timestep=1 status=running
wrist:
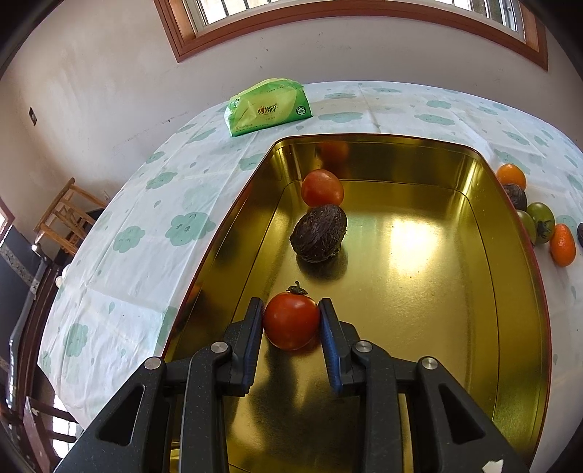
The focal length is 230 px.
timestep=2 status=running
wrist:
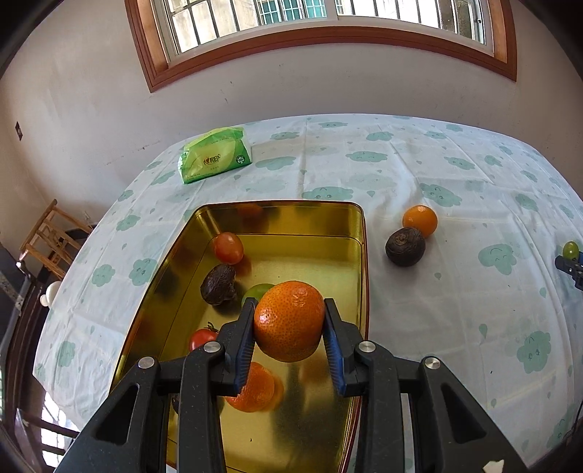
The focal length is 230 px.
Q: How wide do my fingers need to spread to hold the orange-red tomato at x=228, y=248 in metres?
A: 0.03
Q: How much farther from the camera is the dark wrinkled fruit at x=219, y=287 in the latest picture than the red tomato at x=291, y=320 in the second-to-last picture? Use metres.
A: 0.08
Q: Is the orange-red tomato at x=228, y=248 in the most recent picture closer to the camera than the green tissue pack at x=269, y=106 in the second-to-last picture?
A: Yes.
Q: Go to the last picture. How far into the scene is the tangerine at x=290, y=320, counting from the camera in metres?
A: 0.09
